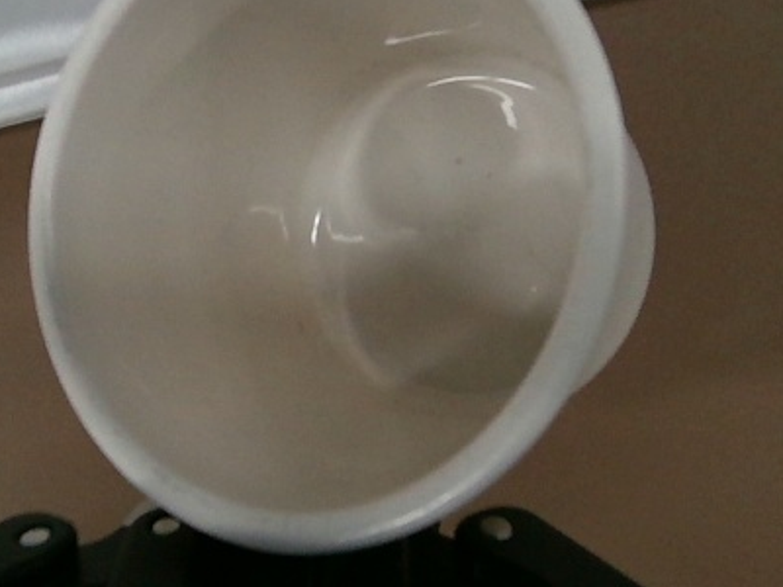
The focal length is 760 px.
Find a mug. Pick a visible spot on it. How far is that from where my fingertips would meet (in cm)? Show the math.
Where the fingertips would meet: pixel (287, 458), depth ≈ 16.4 cm
Mug: pixel (333, 202), depth ≈ 19.1 cm
Forward = object depth − fingertip depth = 19.1 − 16.4 = 2.7 cm
Right of the fingertips ≈ 1.0 cm
Down from the fingertips ≈ -5.5 cm
Straight-line distance = √(forward² + right² + down²) = √(2.7² + 1.0² + (-5.5)²) = 6.2 cm
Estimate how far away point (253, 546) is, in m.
0.102
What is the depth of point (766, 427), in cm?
21.6
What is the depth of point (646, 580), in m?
0.231
